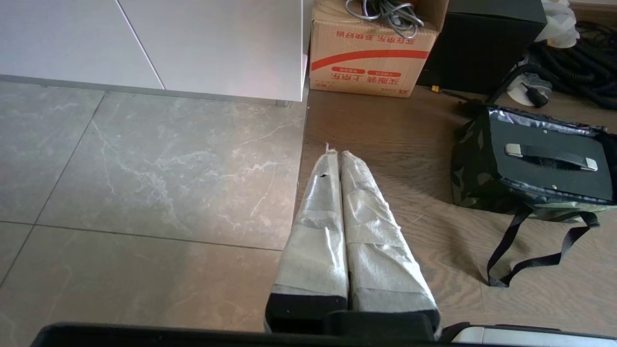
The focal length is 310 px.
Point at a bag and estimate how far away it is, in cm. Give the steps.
Pixel: (475, 169)
Opposite edges: (533, 113), (533, 266)
Span in the image = 266 - 113 = 153 px
Physical span ~ 36.8 cm
Depth = focal length * physical span / span in the image = 310 * 36.8 / 153 = 74.6 cm
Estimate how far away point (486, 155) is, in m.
0.710
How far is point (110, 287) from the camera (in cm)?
68.3
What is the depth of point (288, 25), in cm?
60.6
